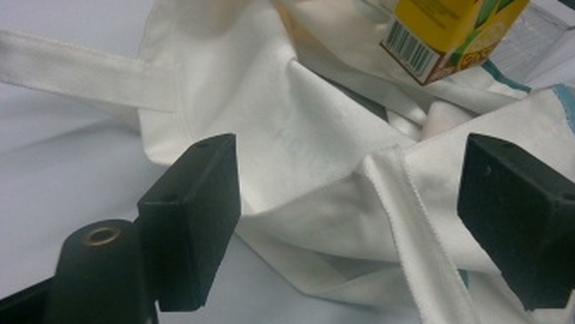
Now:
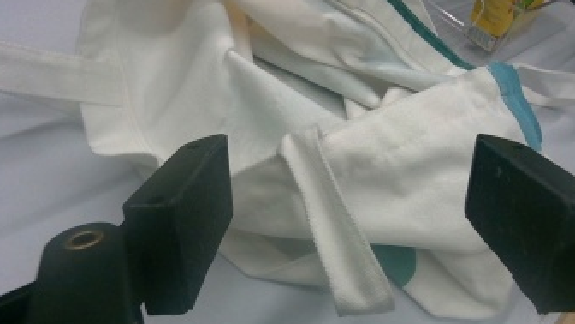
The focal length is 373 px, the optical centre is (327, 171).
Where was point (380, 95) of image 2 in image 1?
[425, 109]
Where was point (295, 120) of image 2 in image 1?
[362, 136]
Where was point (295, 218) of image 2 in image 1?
[361, 238]
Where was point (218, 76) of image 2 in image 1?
[279, 86]
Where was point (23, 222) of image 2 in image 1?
[73, 228]
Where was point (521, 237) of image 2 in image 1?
on the gripper
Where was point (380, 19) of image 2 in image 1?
hidden
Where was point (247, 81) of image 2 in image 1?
[310, 93]
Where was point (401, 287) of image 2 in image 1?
hidden
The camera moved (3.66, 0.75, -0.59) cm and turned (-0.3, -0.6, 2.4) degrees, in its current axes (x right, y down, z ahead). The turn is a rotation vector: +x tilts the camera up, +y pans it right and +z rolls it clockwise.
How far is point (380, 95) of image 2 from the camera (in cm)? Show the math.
Match in image 1: (425, 109)
Lens distortion: small
Corrected for the turn = (425, 109) rotated by (0.3, 0.6, -2.4) degrees = (427, 103)
Parallax in x = 427 - 380 = 47 px
Pixels from centre = 427 - 327 = 100 px
Depth = (focal length * move right - pixels from centre * move ahead) / parallax = (373 * 3.66 - 100 * (-0.59)) / 47 = (1365.18 - (-59)) / 47 = 1424.18 / 47 = 30.3 cm
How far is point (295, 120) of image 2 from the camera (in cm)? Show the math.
Match in image 1: (362, 136)
Lens distortion: small
Corrected for the turn = (362, 136) rotated by (0.3, 0.6, -2.4) degrees = (364, 132)
Parallax in x = 364 - 295 = 69 px
Pixels from centre = 364 - 327 = 37 px
Depth = (focal length * move right - pixels from centre * move ahead) / parallax = (373 * 3.66 - 37 * (-0.59)) / 69 = (1365.18 - (-21.83)) / 69 = 1387.01 / 69 = 20.1 cm
